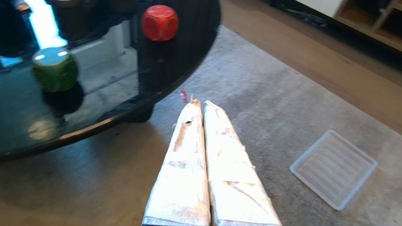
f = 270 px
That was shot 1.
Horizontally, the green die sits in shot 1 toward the left.
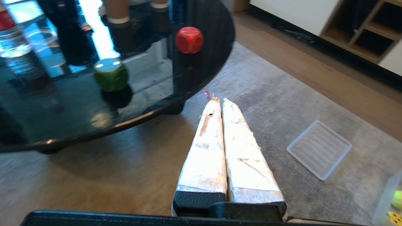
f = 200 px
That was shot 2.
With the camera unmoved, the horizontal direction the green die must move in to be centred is right.
